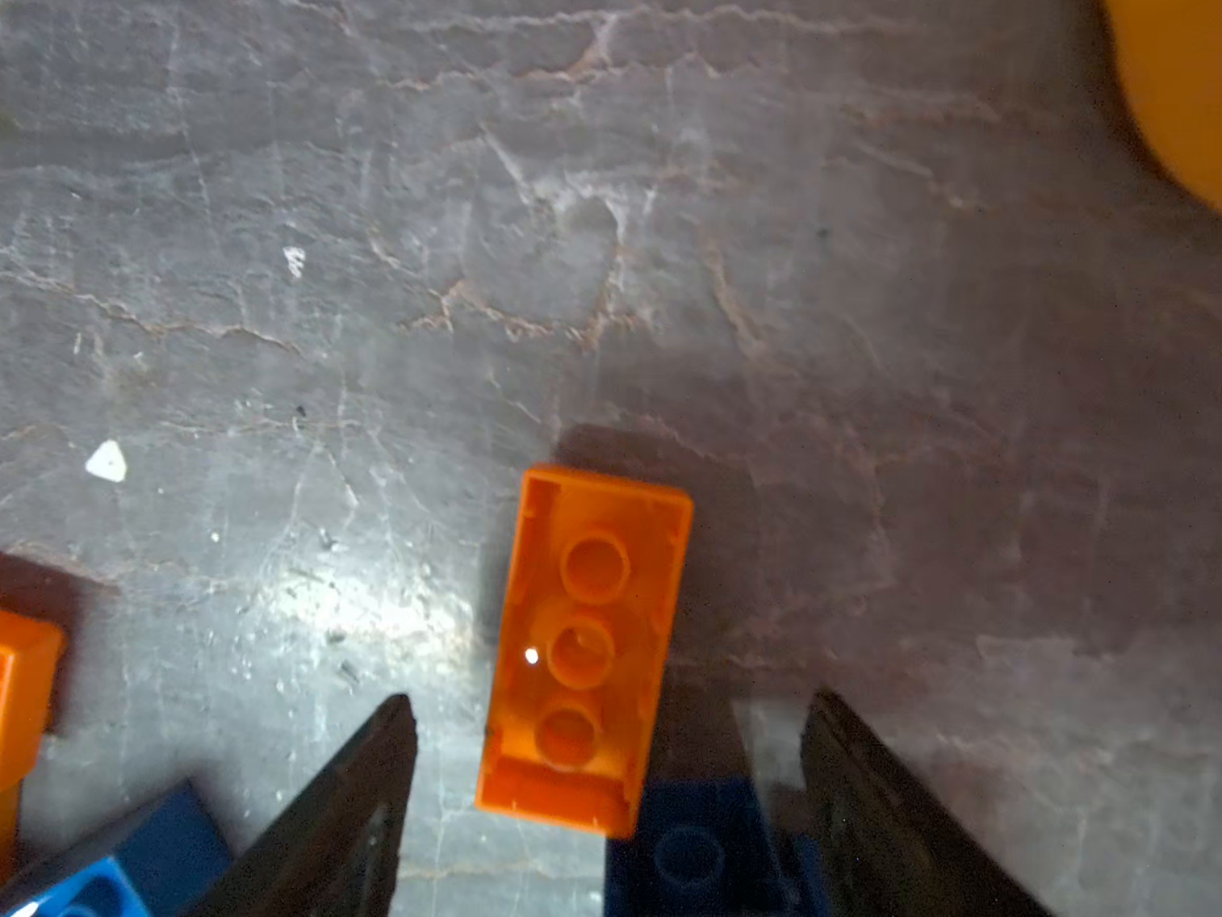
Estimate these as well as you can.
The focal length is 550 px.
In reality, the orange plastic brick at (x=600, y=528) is 3.1 cm wide.
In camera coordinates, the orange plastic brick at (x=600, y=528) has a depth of 10.3 cm.
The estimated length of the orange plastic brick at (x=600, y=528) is 6.5 cm.
